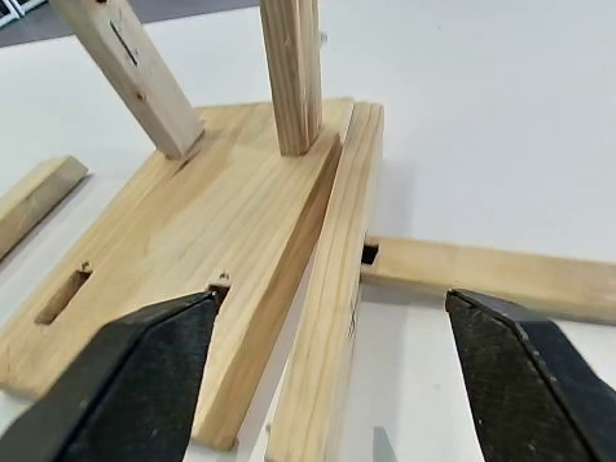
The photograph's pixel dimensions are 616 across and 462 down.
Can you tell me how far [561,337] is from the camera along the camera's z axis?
0.062 metres

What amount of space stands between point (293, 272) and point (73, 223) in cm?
19.1

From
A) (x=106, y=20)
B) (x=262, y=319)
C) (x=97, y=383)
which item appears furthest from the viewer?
(x=106, y=20)

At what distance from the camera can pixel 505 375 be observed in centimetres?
6.7

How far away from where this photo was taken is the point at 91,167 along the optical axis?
34.0 centimetres

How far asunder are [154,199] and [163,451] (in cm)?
18.4

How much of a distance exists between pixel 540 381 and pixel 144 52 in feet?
0.823

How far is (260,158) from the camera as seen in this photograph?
0.777ft

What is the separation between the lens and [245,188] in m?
0.219

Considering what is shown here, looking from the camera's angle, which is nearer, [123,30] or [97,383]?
[97,383]

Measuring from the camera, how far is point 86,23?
8.33 inches

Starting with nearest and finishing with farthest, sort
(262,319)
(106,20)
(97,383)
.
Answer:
(97,383)
(262,319)
(106,20)

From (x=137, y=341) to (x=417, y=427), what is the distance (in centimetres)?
10.7

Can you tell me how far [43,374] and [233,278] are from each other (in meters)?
0.088

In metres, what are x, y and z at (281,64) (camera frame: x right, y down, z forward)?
(-0.012, -0.079, 0.200)

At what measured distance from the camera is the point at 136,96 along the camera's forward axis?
236 mm

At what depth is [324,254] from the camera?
0.163 m

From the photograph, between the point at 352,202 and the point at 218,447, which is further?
the point at 352,202

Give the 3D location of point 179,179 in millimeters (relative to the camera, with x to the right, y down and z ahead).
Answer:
(-76, -30, 243)

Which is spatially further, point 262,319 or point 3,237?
point 3,237

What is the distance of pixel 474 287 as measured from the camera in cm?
16.0

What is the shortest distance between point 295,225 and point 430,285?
68 mm

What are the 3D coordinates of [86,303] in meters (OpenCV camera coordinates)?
(-0.103, 0.034, 0.184)
